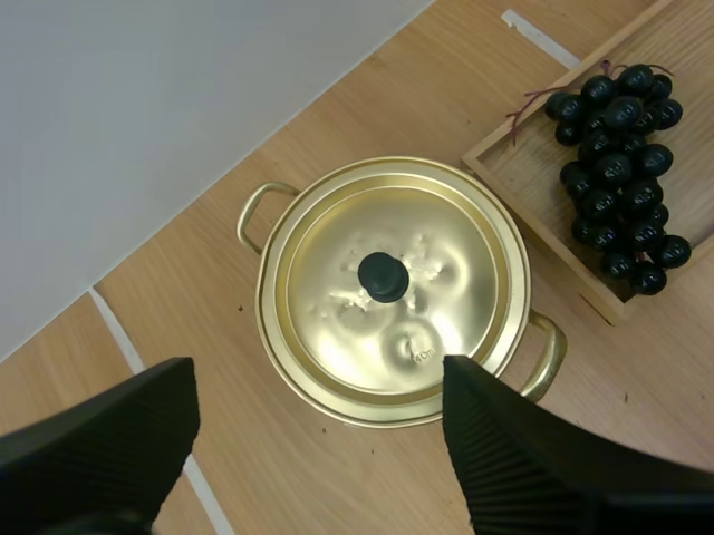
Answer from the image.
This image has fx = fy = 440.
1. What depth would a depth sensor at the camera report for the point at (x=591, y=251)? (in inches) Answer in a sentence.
From the lens, the point at (x=591, y=251) is about 12.1 inches away.
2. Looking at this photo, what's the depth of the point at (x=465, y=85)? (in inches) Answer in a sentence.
The point at (x=465, y=85) lies at roughly 14.7 inches from the camera.
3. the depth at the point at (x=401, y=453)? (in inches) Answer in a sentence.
By my estimate, the point at (x=401, y=453) is 12.2 inches from the camera.
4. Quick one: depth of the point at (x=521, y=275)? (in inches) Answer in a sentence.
The point at (x=521, y=275) appears at a camera distance of 9.9 inches.
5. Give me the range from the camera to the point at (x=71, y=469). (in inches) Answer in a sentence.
The estimated depth of the point at (x=71, y=469) from the camera is 2.7 inches.
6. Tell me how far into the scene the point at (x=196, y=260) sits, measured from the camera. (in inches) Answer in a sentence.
The point at (x=196, y=260) has a depth from the camera of 15.4 inches.
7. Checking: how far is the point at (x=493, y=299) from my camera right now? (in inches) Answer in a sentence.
The range from the camera to the point at (x=493, y=299) is 10.0 inches.
